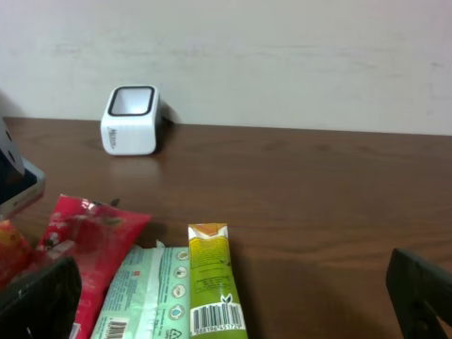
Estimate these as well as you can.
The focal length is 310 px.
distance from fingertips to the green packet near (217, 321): 12 centimetres
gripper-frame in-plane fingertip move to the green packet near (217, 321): left: 1 centimetre, down: 10 centimetres
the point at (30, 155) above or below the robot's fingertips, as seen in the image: above
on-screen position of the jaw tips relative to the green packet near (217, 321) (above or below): above
